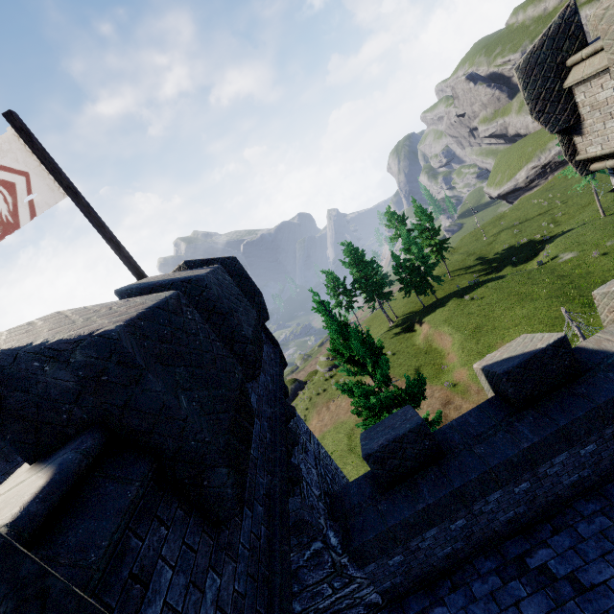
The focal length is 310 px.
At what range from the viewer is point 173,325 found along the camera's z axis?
2.77 meters

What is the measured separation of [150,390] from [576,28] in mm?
10102

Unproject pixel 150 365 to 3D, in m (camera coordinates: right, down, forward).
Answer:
(-1.11, 0.41, 2.18)

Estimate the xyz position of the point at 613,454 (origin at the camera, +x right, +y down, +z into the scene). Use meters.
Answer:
(5.50, 2.64, 5.50)

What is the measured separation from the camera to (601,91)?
251 inches

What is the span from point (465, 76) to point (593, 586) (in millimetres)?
99179

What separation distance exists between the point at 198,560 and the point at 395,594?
575cm

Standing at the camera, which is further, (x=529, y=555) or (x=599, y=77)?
(x=599, y=77)

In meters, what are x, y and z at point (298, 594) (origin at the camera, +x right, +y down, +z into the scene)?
(-0.15, 5.25, 5.61)

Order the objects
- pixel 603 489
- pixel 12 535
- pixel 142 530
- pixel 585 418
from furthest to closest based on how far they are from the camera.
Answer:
pixel 603 489 > pixel 585 418 > pixel 142 530 > pixel 12 535

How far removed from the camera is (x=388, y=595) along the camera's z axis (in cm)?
587

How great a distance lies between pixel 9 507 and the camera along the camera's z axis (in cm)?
163

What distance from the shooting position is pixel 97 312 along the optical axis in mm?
2791

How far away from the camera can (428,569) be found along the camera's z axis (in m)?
5.80

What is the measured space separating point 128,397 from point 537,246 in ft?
164

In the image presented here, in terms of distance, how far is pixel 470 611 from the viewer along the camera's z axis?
5.23 meters

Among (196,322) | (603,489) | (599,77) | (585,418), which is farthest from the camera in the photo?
(599,77)

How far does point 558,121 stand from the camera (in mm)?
7223

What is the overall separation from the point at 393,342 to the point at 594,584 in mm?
34817

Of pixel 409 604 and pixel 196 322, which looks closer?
pixel 196 322

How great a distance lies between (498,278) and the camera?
3400cm

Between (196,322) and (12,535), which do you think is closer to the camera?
(12,535)

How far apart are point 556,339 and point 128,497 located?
675 cm
